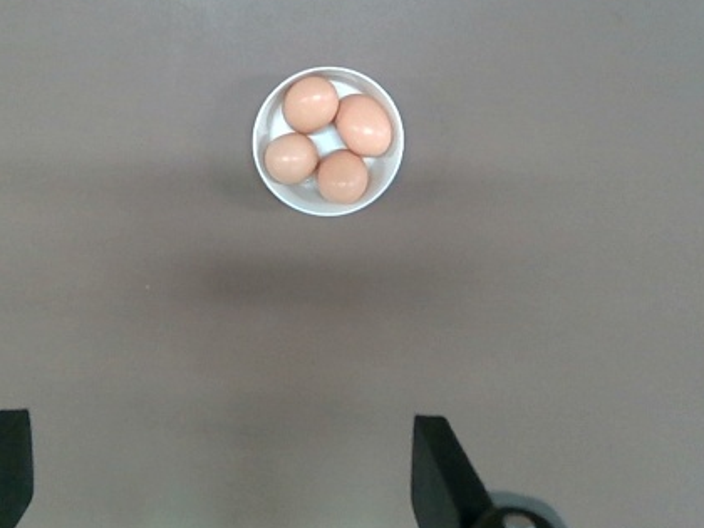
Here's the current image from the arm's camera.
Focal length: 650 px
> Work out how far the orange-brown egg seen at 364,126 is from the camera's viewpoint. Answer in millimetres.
519mm
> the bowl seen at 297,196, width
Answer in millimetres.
125mm
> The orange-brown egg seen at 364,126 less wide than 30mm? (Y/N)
N
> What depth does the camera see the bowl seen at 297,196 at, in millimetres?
539mm
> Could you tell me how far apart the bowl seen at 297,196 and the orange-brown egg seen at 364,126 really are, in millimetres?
80mm
